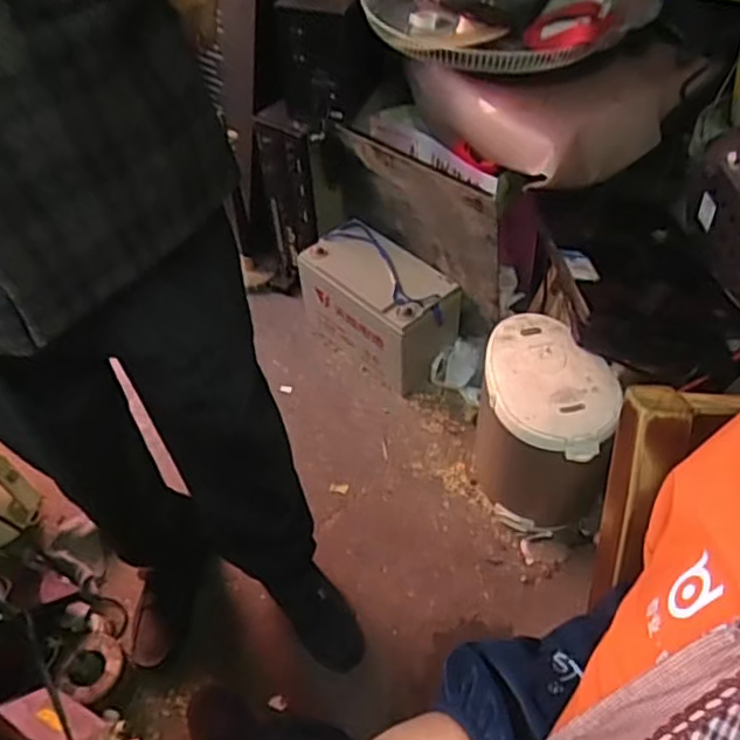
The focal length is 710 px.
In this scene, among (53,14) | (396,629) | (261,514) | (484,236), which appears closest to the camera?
(53,14)

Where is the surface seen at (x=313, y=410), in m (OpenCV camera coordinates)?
(-0.125, 0.092, 1.574)

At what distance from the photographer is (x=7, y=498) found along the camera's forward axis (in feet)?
4.171

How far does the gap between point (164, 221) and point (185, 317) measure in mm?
112

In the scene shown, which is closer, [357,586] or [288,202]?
[357,586]

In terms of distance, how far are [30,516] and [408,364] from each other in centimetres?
82.1

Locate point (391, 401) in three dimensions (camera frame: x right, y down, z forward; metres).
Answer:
(0.047, 0.071, 1.587)

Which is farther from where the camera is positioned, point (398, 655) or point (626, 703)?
point (398, 655)

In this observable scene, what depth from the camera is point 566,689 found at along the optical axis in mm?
390

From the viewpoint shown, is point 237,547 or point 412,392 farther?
point 412,392

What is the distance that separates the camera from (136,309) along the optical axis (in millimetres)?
626

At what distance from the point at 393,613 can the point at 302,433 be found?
45.2cm

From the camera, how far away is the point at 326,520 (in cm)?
139.2

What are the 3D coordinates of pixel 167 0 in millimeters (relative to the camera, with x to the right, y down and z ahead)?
(-167, -305, 593)

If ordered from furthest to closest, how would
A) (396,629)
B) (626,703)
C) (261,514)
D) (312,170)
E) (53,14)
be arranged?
(312,170)
(396,629)
(261,514)
(53,14)
(626,703)

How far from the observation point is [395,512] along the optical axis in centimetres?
140.7

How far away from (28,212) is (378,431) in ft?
3.574

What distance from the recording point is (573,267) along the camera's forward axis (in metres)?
1.193

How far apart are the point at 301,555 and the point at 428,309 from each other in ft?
1.885

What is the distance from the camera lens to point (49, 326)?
55.0 cm

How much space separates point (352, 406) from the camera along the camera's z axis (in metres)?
1.593

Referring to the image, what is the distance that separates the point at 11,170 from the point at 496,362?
87.4 cm

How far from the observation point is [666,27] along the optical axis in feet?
5.871
